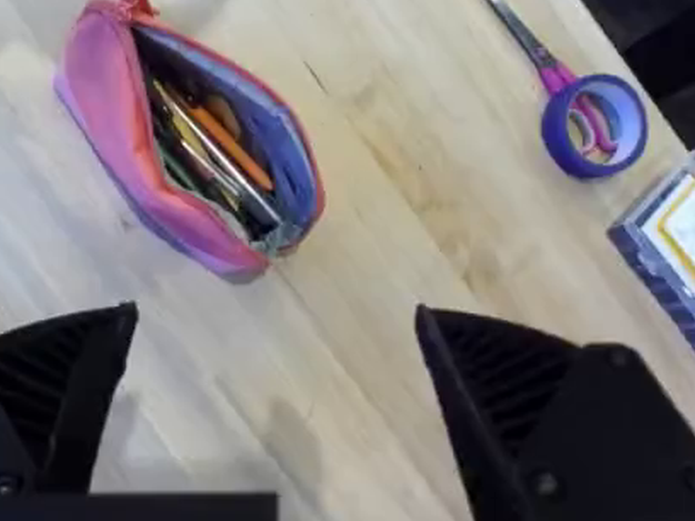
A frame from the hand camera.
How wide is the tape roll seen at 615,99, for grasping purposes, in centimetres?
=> 10.1 cm.
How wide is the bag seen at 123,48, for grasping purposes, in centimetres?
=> 11.6 cm.
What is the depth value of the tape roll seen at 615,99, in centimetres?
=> 60.1 cm.
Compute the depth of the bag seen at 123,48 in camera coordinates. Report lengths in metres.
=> 0.400 m.
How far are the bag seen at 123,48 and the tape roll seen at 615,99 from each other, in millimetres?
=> 473 mm.
